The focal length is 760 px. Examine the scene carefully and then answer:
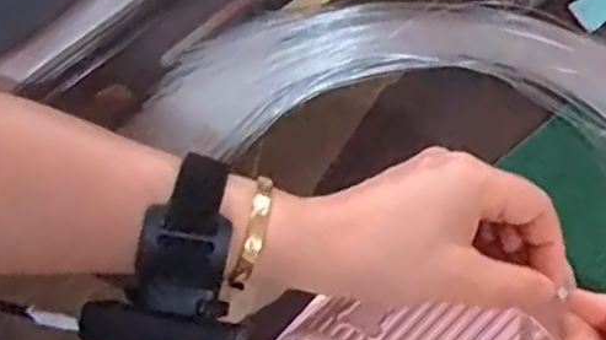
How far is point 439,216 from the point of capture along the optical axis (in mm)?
326

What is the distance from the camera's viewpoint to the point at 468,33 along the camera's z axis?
0.45 metres

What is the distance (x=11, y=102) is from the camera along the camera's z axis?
322mm

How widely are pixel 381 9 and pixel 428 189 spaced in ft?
0.54

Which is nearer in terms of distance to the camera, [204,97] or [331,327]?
[331,327]

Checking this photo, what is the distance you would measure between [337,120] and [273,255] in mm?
152

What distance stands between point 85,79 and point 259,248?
0.15m

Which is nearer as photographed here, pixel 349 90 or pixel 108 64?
pixel 108 64

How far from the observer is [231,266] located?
1.061 feet

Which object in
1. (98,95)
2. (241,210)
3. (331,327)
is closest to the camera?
(241,210)

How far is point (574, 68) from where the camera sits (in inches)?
17.32

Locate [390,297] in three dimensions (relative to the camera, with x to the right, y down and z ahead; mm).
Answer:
(38, 55, 331)

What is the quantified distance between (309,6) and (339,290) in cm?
22.1

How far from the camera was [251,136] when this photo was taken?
0.45 meters

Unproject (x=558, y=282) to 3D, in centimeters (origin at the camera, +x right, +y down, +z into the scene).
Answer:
(11.6, 5.1, 34.6)

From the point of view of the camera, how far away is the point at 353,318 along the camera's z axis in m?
0.37

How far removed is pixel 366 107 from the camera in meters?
0.46

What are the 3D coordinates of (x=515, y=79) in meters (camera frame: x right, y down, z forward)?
(0.127, -0.054, 0.447)

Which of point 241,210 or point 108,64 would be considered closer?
point 241,210

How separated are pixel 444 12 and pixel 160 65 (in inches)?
6.75

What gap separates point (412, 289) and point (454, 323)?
0.05m

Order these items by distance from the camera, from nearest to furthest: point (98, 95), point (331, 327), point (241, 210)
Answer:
1. point (241, 210)
2. point (331, 327)
3. point (98, 95)

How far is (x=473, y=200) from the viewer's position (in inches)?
12.86
